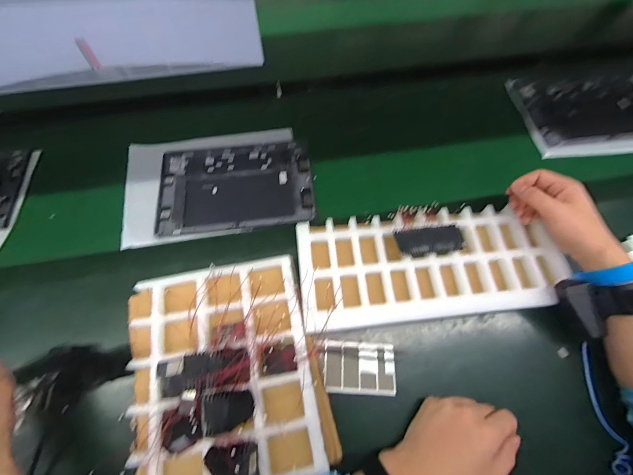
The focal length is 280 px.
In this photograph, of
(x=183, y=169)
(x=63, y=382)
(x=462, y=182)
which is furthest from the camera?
(x=462, y=182)

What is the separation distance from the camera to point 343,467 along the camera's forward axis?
328mm

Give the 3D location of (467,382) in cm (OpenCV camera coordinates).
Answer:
(19.8, 19.0, 37.5)

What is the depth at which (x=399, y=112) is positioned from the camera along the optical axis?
2.059 feet

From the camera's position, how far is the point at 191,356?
0.321 m

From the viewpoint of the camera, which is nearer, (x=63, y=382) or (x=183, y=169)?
(x=63, y=382)

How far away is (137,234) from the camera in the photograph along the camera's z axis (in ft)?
1.446

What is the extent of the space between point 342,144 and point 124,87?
0.497 meters

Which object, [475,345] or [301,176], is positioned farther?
[301,176]

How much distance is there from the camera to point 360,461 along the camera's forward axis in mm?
332

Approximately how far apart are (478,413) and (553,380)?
5.74 inches

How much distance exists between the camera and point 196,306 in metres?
0.363

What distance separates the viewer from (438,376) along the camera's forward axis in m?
0.372

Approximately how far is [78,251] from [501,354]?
0.679 metres

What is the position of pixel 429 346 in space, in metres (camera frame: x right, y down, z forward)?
(0.151, 0.146, 0.382)

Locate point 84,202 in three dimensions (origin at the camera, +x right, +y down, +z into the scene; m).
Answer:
(-0.412, -0.062, 0.506)

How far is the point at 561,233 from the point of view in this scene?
14.65 inches

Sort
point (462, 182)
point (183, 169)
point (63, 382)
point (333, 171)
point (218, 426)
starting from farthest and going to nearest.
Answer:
point (333, 171), point (462, 182), point (183, 169), point (63, 382), point (218, 426)

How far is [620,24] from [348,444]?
1.604 m

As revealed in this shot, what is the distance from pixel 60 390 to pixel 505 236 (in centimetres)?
63.6

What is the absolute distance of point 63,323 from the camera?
0.393 meters

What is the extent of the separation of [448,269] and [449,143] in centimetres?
29.6

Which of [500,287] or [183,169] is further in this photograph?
[183,169]
